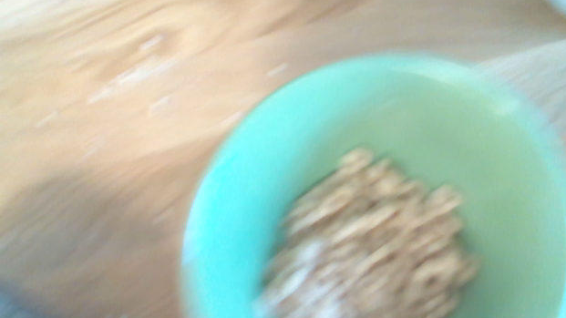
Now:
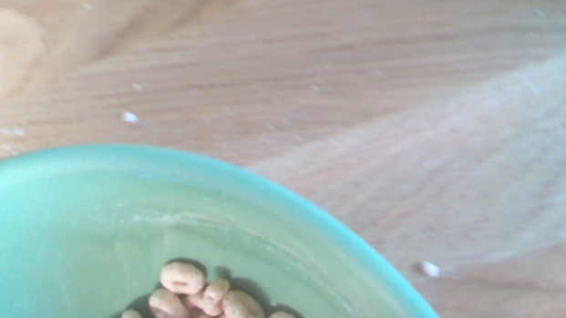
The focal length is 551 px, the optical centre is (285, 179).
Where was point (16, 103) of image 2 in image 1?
[210, 56]
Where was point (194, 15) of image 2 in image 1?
[323, 16]
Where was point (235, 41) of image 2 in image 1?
[346, 32]
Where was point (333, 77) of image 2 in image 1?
[401, 56]
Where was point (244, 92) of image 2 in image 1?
[350, 60]
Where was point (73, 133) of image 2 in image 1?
[244, 76]
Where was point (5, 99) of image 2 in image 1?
[204, 54]
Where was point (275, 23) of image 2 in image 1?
[370, 24]
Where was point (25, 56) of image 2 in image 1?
[218, 30]
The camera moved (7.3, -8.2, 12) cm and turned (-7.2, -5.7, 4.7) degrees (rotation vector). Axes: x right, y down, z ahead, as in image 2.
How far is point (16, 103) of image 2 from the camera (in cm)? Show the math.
Match in image 1: (210, 56)
Lens distortion: small
Without the rotation = (210, 56) rotated by (7.2, 5.7, -4.7) degrees = (251, -13)
Shift in x = 251 − 16 = 235 px
Pixels from centre = 251 − 285 = -34 px
Depth = (focal length × move right − pixels from centre × move ahead) / shift = (551 × 7.3 − (-34) × 12) / 235 = (4022.3 − (-408)) / 235 = 4430.3 / 235 = 18.9 cm
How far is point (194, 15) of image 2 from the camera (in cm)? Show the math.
Match in image 1: (323, 16)
Lens distortion: small
Without the rotation = (323, 16) rotated by (7.2, 5.7, -4.7) degrees = (364, -70)
Shift in x = 364 − 194 = 170 px
Pixels from centre = 364 − 285 = 79 px
Depth = (focal length × move right − pixels from centre × move ahead) / shift = (551 × 7.3 − 79 × 12) / 170 = (4022.3 − 948) / 170 = 3074.3 / 170 = 18.1 cm
